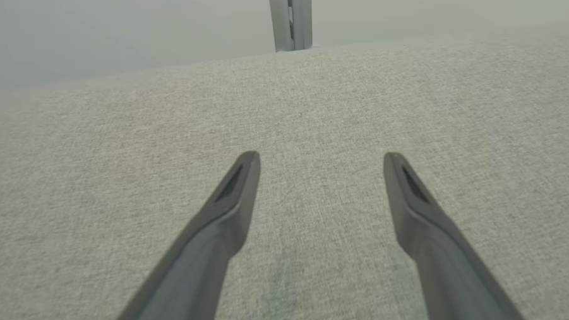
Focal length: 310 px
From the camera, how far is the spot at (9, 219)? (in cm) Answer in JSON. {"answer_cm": 16.8}
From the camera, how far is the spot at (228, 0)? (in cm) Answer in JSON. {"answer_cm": 51.9}
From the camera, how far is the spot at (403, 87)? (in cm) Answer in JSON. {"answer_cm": 22.7}
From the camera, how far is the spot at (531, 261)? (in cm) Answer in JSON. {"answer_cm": 12.2}
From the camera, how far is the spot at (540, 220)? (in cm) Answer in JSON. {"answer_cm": 13.5}
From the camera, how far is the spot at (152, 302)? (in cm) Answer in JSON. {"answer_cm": 6.2}
